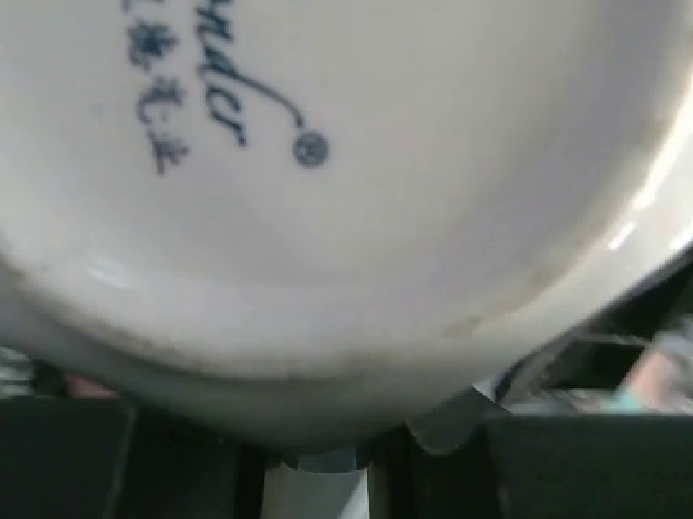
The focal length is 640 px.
**Depth of the point at 371,280 from the viewer (cm)? Roughly is fine. Spell it out.**
Six centimetres

**Along the viewing direction, how far away is the point at 53,115 (cm)? Roughly is fine. Spell it out.**
Six centimetres

**how far apart the point at 53,115 and the point at 249,212
[cm] Roughly is fine. Spell it out.**
Two centimetres

**How much distance separates the camera from the point at 566,61 (cm)? Roughly is fine. Spell it out.**
Six centimetres

**What depth would a depth sensor at the camera report for the point at 130,272 (cm)? Roughly is fine. Spell it out.**
Six centimetres

**Tell me the distance from the camera to the point at 171,157. [cm] Roughly is fine. Spell it out.**
Six centimetres

**What's the camera's distance to the point at 38,7 (cm)? Roughly is fine. Spell it out.**
Five centimetres

**does the point at 249,212 sit further than 10 centimetres away from the lens**
No

